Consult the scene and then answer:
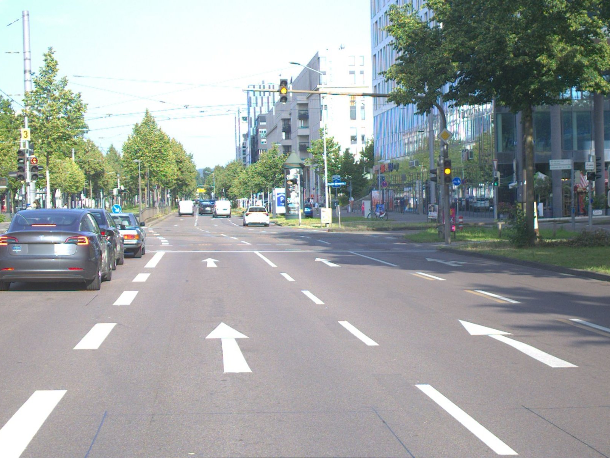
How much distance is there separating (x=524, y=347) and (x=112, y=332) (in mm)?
5312

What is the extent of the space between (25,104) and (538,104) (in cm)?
2121

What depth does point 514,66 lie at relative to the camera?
1458 inches

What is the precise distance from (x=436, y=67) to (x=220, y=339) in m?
25.3

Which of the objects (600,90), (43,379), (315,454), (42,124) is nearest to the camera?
(315,454)

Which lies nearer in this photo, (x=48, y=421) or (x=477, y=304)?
(x=48, y=421)

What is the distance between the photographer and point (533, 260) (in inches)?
1311

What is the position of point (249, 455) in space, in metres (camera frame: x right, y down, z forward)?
(-0.35, 1.40, 8.16)

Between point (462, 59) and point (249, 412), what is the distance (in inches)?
1154

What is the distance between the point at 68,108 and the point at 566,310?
103 ft

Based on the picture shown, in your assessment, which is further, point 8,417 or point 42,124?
point 42,124

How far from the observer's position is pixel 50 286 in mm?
22005

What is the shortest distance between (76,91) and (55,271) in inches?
1085

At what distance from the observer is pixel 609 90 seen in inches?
1479

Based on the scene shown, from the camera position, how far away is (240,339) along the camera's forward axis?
1540cm

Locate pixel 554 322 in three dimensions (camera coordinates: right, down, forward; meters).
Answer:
(3.36, 1.25, 17.63)

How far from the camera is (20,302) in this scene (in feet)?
72.1

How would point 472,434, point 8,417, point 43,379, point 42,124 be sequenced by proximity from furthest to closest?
point 42,124, point 43,379, point 8,417, point 472,434

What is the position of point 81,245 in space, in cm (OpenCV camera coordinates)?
(-380, 29, 2215)

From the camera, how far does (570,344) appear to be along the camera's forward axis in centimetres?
1465

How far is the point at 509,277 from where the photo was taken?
29.9m

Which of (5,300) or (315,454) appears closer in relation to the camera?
(315,454)

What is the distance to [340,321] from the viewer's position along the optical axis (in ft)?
59.0
